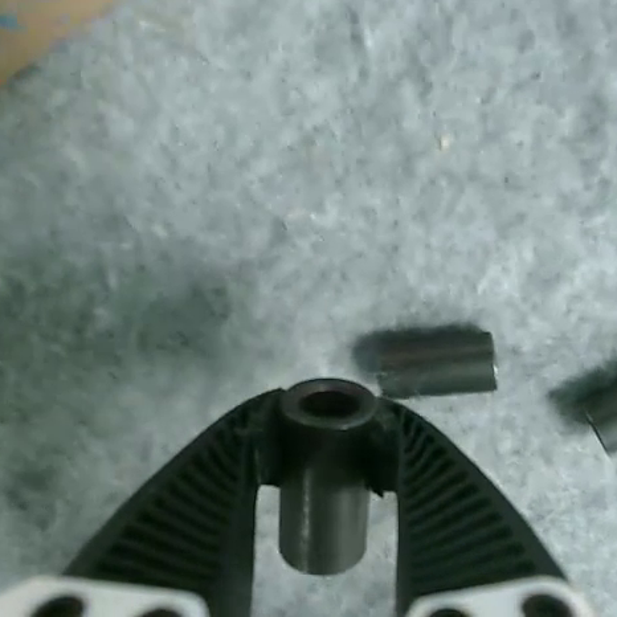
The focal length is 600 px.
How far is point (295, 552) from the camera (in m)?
0.115
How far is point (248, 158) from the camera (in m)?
0.172
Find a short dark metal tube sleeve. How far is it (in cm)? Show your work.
Position in the image: (317, 527)
Edge pixels: (282, 476), (364, 477)
Size in pixels = sqrt((364 - 282)^2 + (477 - 476)^2) = 82 px
Physical size ≈ 1.5 cm
Distance = focal length * physical size / size in pixels = 600 * 1.5 / 82 = 11.0 cm
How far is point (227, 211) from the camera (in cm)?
17.7
